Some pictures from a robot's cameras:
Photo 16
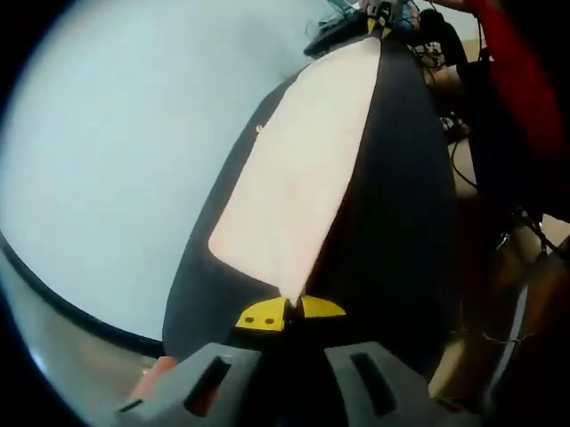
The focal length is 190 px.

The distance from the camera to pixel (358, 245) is 15 cm.
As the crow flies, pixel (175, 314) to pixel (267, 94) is 104 cm.
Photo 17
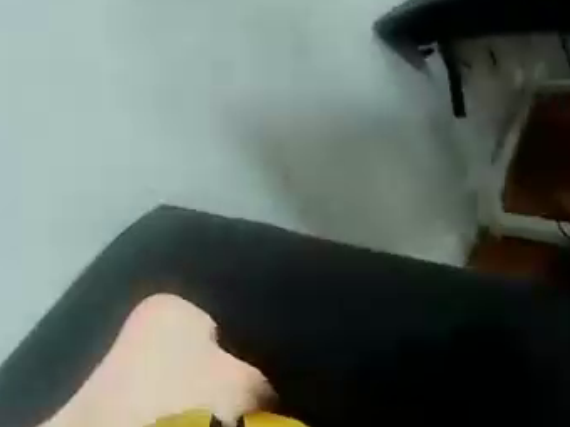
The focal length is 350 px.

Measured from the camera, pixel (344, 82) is 74 cm away.
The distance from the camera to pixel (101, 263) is 44 cm.
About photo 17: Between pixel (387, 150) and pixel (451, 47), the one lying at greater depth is pixel (387, 150).
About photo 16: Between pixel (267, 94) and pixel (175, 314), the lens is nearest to pixel (175, 314).
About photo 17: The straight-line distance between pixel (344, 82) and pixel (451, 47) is 28 cm.
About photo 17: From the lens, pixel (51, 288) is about 47 cm away.
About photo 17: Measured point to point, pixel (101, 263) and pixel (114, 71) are 31 cm apart.
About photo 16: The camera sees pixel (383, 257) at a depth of 13 cm.
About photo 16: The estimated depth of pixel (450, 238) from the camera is 10 cm.
